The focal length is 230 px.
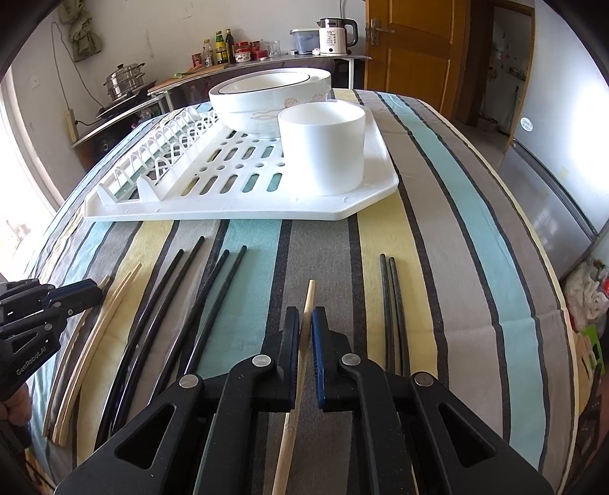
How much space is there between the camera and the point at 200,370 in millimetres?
117

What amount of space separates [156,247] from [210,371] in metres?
0.122

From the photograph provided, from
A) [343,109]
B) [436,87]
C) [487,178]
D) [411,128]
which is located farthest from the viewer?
[436,87]

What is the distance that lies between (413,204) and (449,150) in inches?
6.27

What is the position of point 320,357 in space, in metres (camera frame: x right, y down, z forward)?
(0.007, 0.037, 0.081)

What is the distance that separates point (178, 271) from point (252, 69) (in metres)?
1.558

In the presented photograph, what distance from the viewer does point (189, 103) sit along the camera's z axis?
115.9 centimetres

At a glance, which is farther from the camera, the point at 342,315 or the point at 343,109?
the point at 343,109

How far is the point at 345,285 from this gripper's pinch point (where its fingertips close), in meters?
0.037

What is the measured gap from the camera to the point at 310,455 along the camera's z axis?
88mm

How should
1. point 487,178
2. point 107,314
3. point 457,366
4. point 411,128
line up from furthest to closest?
1. point 411,128
2. point 487,178
3. point 107,314
4. point 457,366

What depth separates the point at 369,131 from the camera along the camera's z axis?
9.98 inches

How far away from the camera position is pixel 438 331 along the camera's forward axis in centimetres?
12.4

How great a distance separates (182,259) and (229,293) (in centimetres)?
5.4

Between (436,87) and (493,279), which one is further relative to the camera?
(436,87)

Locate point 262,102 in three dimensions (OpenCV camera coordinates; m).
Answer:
(-0.040, -0.156, 0.200)

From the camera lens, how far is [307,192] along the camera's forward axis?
183 mm

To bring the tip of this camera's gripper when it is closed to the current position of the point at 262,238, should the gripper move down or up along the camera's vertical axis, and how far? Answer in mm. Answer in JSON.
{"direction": "up", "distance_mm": 50}

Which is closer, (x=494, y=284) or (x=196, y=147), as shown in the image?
(x=494, y=284)

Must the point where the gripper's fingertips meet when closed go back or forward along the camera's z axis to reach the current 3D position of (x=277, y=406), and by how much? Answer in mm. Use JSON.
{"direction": "back", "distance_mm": 68}

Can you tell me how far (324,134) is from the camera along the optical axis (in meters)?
0.140

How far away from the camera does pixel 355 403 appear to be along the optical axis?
6.2 centimetres

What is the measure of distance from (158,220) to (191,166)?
85mm

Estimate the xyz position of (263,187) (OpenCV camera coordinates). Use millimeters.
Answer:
(-34, -60, 199)

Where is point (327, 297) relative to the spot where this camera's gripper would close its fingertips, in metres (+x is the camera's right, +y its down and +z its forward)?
(0.014, -0.011, 0.014)

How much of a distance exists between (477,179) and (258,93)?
26.8 cm

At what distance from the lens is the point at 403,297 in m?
0.140
